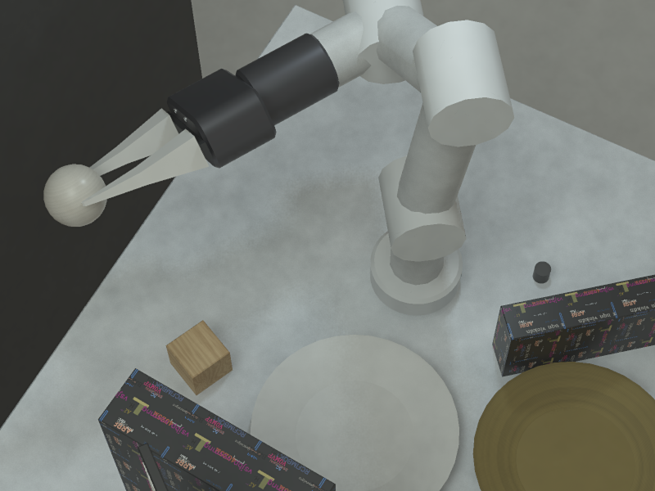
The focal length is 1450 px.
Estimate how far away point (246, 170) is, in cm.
161.2
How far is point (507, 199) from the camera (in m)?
1.592
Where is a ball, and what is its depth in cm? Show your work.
Pixel: (72, 194)
Edges: (75, 164), (75, 226)
Apparent size = 226 - 164 = 62 px
Physical size: about 5.5 cm
Distance from the camera = focal length * physical size / apparent size = 1450 * 5.5 / 62 = 128.6 cm
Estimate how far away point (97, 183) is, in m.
1.298
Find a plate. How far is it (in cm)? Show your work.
Pixel: (361, 415)
Edges: (252, 412), (456, 412)
Apparent size = 456 - 252 = 204 px
Physical size: about 20.5 cm
Distance from the camera = focal length * physical size / apparent size = 1450 * 20.5 / 204 = 145.7 cm
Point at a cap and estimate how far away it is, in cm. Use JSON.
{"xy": [541, 272], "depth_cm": 152.8}
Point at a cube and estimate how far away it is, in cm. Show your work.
Pixel: (199, 358)
Edges: (183, 334), (216, 380)
Apparent size = sqrt((216 - 183)^2 + (380 - 334)^2) = 57 px
Physical size: about 6.0 cm
Distance from the camera = focal length * physical size / apparent size = 1450 * 6.0 / 57 = 152.6 cm
